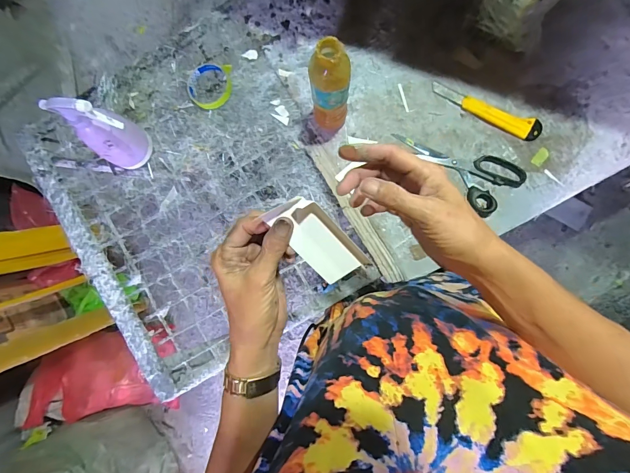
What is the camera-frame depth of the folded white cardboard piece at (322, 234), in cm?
31.7
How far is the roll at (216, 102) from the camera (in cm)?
68.2
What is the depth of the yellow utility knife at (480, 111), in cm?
62.7
